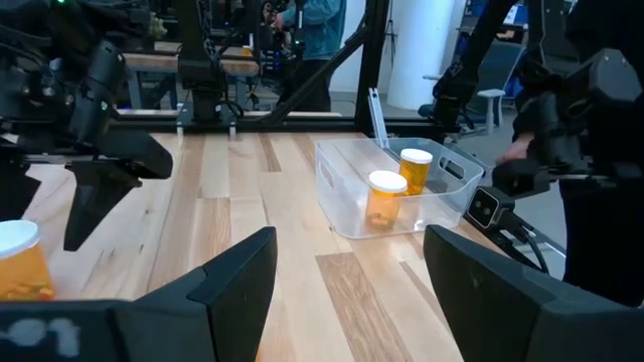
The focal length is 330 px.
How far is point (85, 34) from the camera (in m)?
0.287
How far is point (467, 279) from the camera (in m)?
0.079
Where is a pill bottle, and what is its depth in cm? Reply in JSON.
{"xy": [387, 184], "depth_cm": 38.6}
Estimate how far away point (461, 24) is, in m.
3.506
